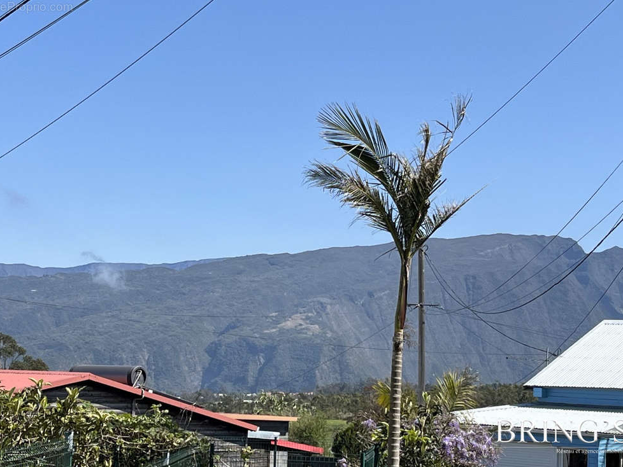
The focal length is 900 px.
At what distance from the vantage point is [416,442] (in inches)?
683

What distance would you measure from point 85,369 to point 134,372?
339 centimetres

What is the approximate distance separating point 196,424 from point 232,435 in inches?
44.7

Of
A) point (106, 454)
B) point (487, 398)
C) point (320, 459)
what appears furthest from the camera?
point (487, 398)

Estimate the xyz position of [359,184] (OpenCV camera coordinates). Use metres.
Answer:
(0.77, -0.79, 14.48)

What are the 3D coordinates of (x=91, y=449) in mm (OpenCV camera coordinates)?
(-3932, 3863, 16042)

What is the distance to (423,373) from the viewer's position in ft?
104

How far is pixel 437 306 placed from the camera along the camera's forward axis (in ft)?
119

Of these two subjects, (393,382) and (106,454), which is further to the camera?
(106,454)

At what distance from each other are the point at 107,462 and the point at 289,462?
16269 millimetres

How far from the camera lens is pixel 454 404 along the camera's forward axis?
62.9 ft

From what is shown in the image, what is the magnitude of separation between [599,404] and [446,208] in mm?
18019

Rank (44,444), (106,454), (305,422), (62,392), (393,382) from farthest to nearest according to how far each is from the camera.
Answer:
(305,422) → (62,392) → (106,454) → (393,382) → (44,444)

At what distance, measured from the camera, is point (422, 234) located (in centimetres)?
1486

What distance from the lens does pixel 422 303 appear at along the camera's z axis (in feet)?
105

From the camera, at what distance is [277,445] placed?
122 ft

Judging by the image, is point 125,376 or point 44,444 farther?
point 125,376

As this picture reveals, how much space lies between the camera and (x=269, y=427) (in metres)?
45.3

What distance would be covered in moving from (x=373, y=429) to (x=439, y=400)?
5.32ft

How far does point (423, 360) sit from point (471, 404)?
1290 centimetres

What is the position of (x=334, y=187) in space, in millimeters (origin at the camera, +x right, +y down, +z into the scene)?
(376, -747, 14596)

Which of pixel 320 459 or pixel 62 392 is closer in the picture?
pixel 62 392

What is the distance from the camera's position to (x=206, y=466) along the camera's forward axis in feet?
57.6
